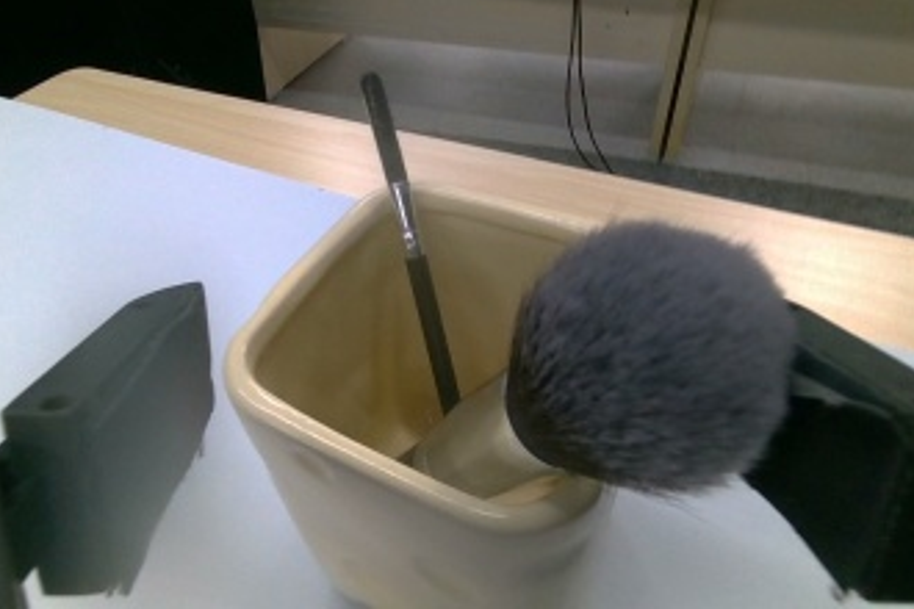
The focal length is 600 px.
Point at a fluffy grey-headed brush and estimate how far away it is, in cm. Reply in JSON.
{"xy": [649, 352], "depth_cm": 6.9}
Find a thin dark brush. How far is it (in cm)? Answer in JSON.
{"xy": [408, 242], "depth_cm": 16.1}
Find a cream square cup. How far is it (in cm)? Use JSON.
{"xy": [366, 513], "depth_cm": 12.0}
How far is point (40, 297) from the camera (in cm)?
31.7
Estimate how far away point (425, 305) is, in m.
0.164
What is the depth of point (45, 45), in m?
0.939
